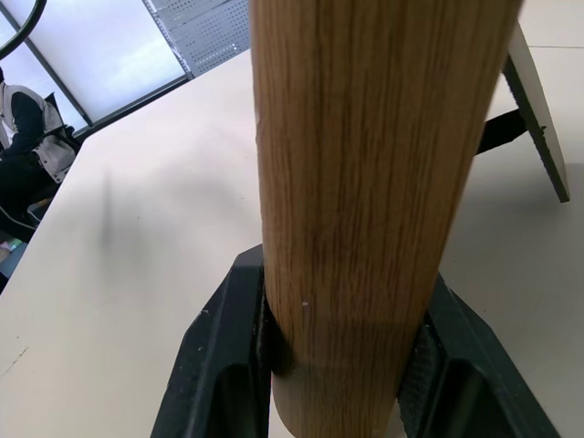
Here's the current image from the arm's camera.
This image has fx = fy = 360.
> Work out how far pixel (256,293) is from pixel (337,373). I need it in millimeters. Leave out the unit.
22
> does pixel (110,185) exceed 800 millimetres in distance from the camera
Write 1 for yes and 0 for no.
0
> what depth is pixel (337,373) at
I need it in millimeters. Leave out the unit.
67
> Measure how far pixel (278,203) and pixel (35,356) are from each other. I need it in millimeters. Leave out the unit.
222
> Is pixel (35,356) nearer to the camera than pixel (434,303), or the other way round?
pixel (434,303)
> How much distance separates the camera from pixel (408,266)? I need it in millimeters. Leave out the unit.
56
